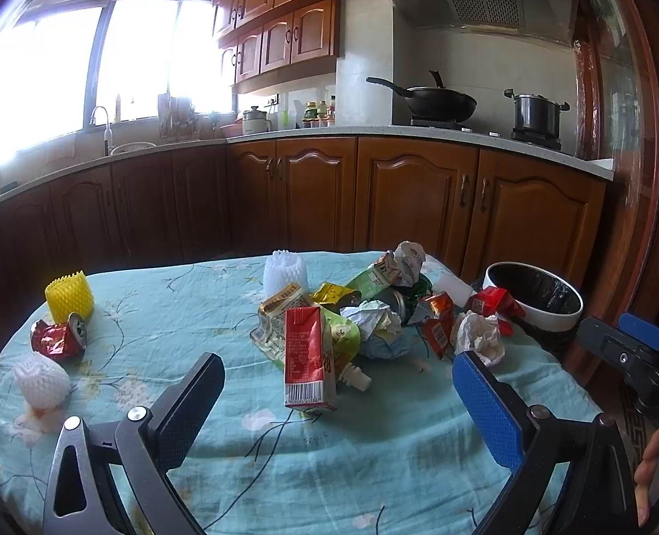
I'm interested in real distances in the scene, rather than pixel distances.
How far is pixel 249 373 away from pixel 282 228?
1.17 metres

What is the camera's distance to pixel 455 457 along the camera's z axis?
0.17 m

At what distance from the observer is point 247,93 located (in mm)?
1948

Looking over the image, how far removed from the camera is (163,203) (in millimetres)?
1255

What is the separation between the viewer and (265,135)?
4.086 feet

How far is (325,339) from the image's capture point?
23.3 cm

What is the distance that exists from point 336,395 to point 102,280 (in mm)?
537

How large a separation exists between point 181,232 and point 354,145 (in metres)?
1.03

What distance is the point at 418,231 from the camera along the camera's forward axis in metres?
0.97

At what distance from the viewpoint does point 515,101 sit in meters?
0.78

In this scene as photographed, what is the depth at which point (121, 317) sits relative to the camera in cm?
33.6

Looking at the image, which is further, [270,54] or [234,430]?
[270,54]

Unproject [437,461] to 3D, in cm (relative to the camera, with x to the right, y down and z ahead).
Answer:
(8.3, 15.1, 16.5)

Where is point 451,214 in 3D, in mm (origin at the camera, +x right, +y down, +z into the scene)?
(413, -184, 871)

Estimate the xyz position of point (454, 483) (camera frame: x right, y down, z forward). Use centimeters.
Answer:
(9.3, 16.2, 14.6)

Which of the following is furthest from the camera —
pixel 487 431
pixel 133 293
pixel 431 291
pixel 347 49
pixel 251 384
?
pixel 347 49

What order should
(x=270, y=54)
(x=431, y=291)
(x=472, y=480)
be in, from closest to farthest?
(x=472, y=480) → (x=431, y=291) → (x=270, y=54)

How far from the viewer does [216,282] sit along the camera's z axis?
444 millimetres

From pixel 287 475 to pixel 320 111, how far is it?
1.81 meters

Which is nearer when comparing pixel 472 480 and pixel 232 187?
pixel 472 480

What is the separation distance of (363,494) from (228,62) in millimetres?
2384

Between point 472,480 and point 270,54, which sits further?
point 270,54

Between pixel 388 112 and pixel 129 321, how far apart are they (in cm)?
128.9
